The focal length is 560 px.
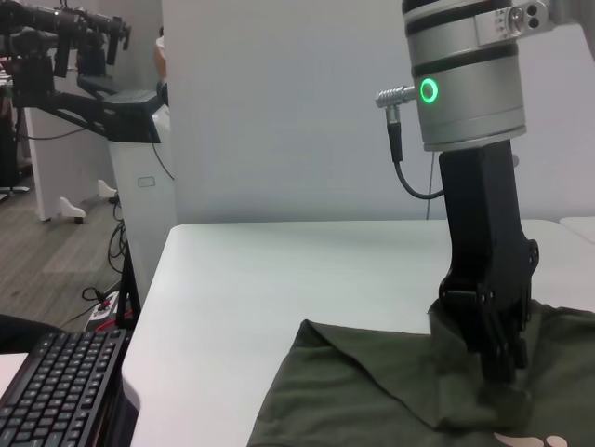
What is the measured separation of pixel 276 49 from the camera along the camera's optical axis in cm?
76.1

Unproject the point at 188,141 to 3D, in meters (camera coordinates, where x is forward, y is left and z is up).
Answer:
(0.799, 0.162, 0.120)

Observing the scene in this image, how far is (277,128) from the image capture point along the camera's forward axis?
0.799 metres

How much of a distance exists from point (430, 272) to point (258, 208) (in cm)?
29.0

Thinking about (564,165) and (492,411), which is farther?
(564,165)

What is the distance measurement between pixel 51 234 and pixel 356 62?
2360mm

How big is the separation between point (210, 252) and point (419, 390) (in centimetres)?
35.9

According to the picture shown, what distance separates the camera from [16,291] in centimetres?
214.3

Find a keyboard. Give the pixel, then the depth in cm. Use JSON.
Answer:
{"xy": [56, 392], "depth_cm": 70.6}

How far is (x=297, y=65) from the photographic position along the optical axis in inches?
30.33

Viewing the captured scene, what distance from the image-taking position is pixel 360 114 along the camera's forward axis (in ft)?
2.639

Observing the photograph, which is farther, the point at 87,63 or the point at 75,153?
the point at 75,153

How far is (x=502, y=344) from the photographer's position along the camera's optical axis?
0.412 metres

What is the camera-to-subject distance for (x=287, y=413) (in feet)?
1.330

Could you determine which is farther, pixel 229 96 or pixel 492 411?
pixel 229 96

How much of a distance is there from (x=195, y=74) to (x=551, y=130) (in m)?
0.520

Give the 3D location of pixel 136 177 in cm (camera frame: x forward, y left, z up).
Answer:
(163.5, 48.1, 14.1)

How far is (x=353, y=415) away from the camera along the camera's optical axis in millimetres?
407
